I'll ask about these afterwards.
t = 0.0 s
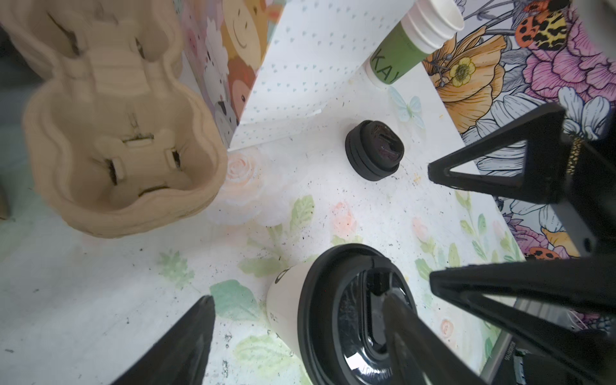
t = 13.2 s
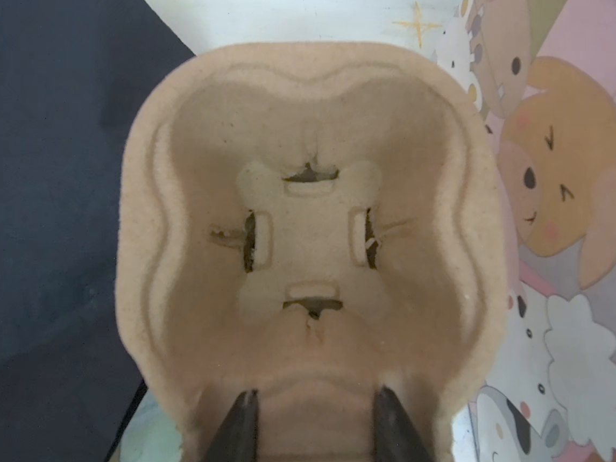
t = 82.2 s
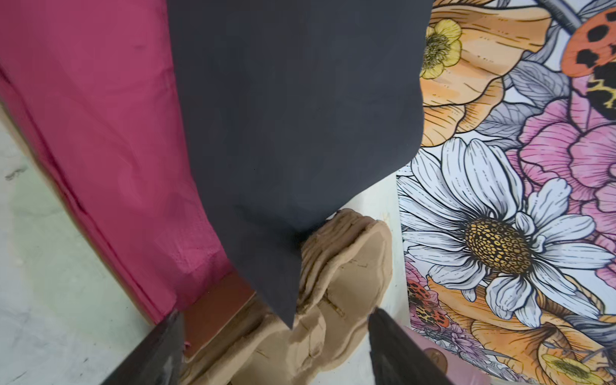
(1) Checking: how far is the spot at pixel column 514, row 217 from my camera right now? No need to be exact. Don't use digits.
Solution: fifteen inches
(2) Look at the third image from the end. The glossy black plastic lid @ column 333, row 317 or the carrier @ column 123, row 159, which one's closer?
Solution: the glossy black plastic lid
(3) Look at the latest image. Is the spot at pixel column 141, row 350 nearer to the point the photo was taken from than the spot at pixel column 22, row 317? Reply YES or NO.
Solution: YES
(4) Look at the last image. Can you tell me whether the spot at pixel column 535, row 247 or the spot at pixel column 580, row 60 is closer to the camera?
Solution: the spot at pixel column 580, row 60
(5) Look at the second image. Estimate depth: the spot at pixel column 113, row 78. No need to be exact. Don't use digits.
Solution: six inches
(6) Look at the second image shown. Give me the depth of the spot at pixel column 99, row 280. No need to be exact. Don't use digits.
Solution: six inches
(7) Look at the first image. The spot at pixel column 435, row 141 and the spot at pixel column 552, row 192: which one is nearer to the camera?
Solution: the spot at pixel column 552, row 192
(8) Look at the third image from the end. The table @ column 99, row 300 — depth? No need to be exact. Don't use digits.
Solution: seven inches
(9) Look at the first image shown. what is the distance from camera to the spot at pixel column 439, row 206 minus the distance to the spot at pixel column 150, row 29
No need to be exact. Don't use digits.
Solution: eight inches
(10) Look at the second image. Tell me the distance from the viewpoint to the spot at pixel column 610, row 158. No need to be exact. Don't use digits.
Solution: four inches
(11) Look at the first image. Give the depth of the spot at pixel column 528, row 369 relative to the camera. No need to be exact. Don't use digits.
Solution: thirteen inches
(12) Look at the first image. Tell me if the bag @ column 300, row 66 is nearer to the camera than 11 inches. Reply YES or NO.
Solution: YES
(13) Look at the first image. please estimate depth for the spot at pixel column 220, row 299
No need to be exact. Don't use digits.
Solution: eight inches
